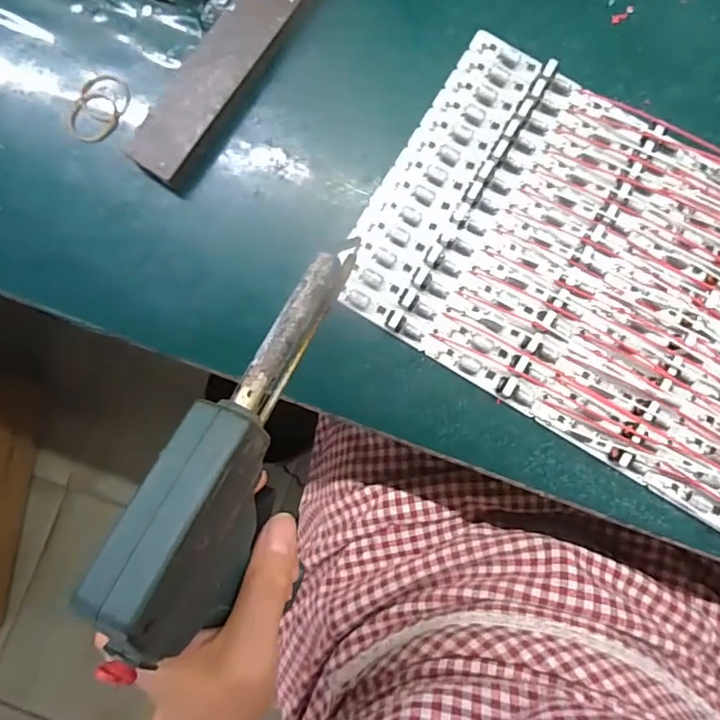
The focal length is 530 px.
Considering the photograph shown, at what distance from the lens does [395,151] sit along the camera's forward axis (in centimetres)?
31.8

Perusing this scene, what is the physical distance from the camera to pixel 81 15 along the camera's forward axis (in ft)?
1.107

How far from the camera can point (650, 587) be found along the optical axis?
0.364 m

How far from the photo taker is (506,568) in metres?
0.377

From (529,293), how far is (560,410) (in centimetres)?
7.1

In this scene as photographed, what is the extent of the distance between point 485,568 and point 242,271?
270mm

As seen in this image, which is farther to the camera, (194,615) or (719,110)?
(719,110)

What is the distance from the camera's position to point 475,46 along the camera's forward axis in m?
0.318

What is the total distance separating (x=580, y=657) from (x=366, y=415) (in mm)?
196

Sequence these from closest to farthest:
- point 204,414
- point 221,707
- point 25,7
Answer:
1. point 204,414
2. point 221,707
3. point 25,7

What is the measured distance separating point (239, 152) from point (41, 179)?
0.120 m

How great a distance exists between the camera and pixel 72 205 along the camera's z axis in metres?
0.336

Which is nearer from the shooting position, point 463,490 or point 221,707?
point 221,707

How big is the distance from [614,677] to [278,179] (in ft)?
1.181

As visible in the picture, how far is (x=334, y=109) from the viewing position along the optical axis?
1.070 ft

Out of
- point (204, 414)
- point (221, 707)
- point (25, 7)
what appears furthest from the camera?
point (25, 7)

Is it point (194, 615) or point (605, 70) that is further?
point (605, 70)

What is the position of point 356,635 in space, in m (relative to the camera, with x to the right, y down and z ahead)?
(-0.001, 0.199, 0.396)

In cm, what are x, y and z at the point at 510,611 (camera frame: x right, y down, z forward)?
(10.1, 16.5, 34.9)

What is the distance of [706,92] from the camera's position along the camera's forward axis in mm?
307

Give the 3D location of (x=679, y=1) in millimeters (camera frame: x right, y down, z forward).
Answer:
(205, -230, 310)

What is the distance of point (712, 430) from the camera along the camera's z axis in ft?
0.952

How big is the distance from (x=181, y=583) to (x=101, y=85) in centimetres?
30.3
